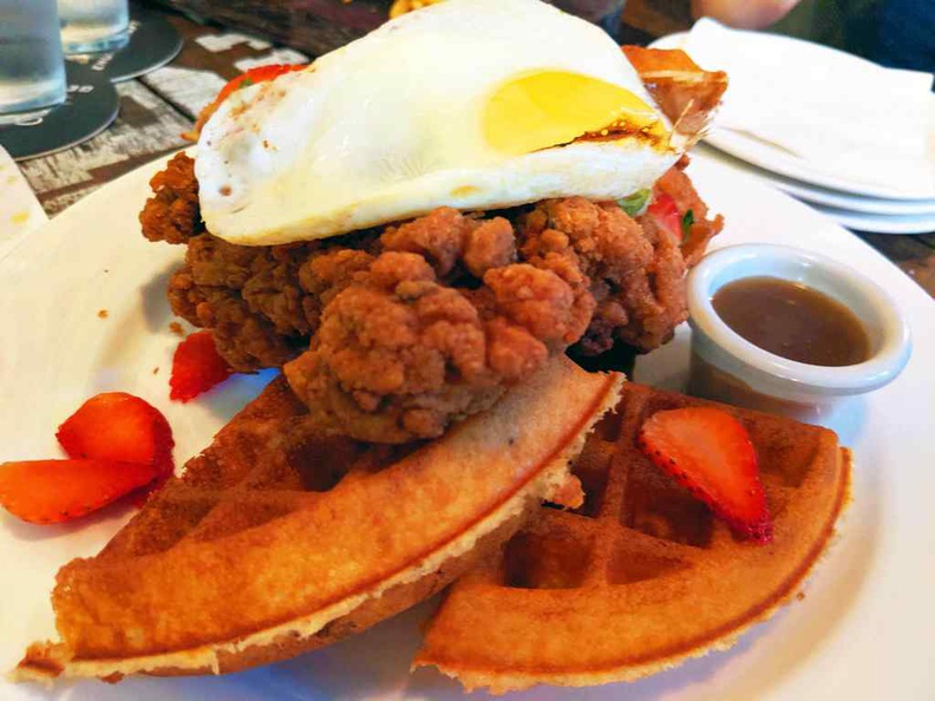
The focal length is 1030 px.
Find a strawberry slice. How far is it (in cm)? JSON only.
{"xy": [711, 464], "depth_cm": 23.2}
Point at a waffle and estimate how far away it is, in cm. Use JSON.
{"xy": [309, 534], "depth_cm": 20.5}
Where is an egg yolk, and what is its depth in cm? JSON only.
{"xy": [562, 111], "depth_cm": 24.1}
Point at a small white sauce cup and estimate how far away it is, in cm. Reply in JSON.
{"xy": [773, 371], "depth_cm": 26.0}
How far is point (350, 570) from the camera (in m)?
0.202
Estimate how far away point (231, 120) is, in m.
0.263
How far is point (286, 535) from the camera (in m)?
0.205
